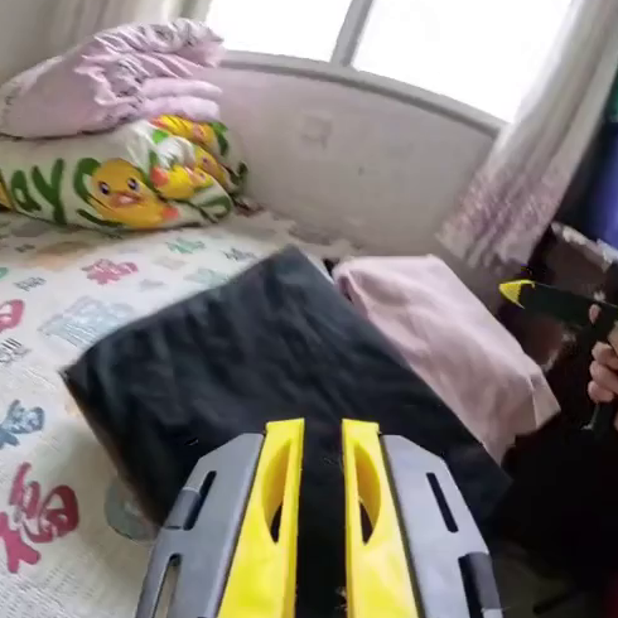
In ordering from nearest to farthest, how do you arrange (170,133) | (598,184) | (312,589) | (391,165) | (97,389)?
1. (312,589)
2. (97,389)
3. (598,184)
4. (170,133)
5. (391,165)

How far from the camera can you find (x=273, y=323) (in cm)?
41.1

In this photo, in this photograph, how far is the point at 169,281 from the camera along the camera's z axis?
77.5cm

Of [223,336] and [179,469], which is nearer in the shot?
[179,469]

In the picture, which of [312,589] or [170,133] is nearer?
[312,589]

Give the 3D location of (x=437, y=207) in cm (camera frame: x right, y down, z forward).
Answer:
(42.1, -36.1, 116.5)

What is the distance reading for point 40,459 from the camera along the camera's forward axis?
34.1 centimetres

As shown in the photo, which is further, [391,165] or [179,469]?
[391,165]

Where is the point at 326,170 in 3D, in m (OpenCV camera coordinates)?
(0.057, -0.501, 1.266)

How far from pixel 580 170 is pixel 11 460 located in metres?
1.289

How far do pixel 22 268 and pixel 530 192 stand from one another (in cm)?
129.2

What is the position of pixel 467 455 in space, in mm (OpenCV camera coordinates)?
(182, 158, 351)

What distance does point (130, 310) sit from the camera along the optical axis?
2.120 feet

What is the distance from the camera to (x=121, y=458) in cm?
30.6

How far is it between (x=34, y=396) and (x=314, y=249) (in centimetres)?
90.5

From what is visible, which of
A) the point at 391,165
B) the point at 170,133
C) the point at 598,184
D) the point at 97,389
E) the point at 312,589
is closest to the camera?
the point at 312,589

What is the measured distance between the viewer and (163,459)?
0.297m

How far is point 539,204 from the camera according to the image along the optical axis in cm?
83.7

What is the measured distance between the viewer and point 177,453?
0.988 feet

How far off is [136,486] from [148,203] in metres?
0.823

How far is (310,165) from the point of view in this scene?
1.277 meters

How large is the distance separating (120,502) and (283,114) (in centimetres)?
131.0

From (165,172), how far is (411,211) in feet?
2.554
